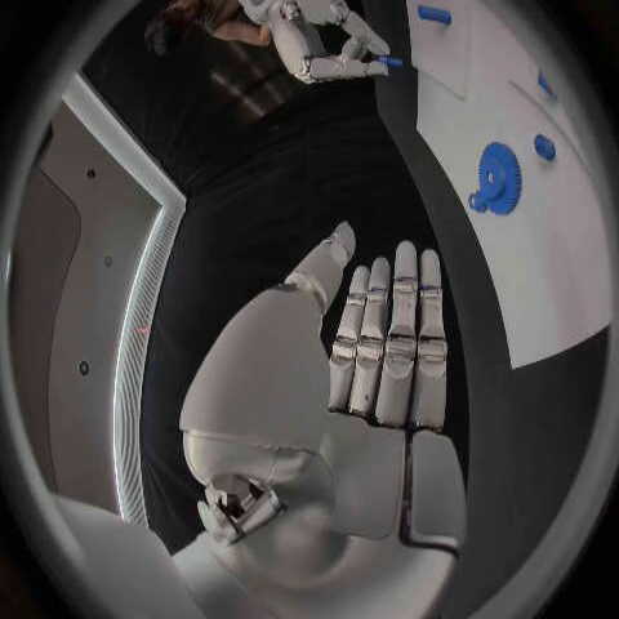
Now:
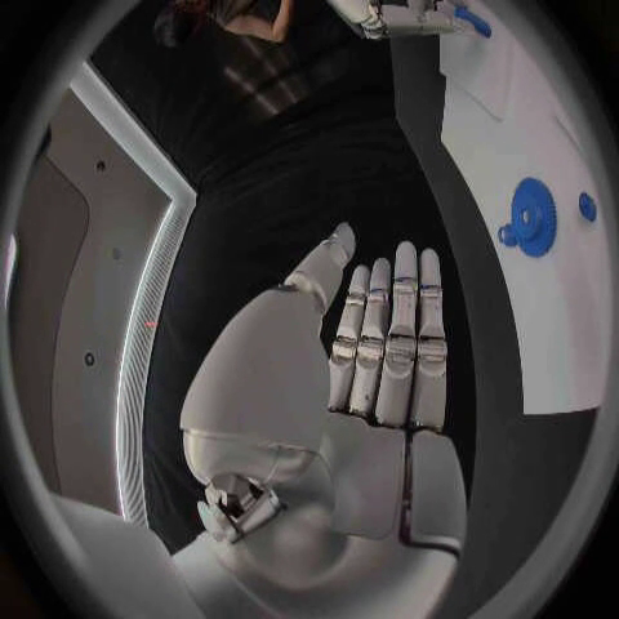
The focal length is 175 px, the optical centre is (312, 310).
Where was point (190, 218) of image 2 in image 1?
[180, 223]
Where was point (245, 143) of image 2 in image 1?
[233, 146]
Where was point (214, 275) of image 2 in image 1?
[206, 277]
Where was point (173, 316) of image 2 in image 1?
[166, 321]
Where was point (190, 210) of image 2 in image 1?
[180, 215]
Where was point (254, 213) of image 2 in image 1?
[244, 214]
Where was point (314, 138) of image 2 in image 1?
[300, 138]
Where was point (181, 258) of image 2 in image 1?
[172, 263]
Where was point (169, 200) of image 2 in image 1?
[159, 206]
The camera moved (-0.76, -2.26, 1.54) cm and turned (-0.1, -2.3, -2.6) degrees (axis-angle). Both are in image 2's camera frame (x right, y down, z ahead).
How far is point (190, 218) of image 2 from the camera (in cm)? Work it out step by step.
Same point in image 1: (180, 223)
Lens distortion: too large to triangulate
Estimated depth: about 137.9 cm
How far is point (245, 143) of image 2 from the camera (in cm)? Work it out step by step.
Same point in image 1: (233, 146)
Lens distortion: too large to triangulate
Estimated depth: about 103.0 cm
